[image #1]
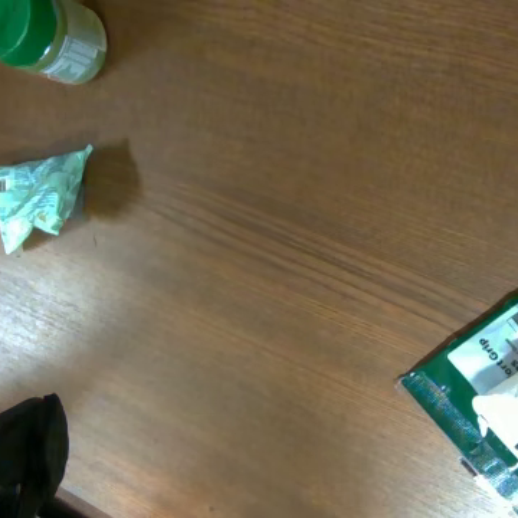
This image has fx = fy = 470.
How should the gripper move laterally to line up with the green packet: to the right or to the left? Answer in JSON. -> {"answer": "left"}
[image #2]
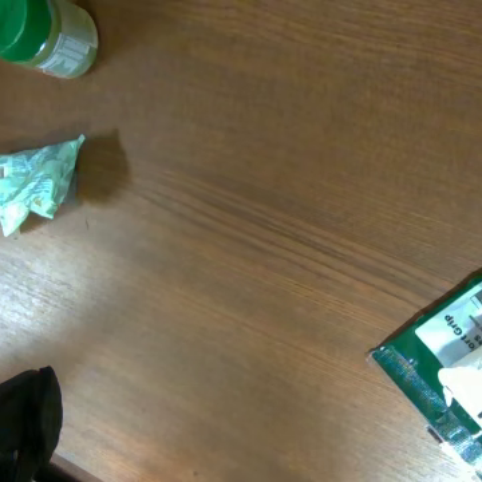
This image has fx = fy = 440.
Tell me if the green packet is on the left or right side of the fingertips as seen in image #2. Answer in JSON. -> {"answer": "left"}
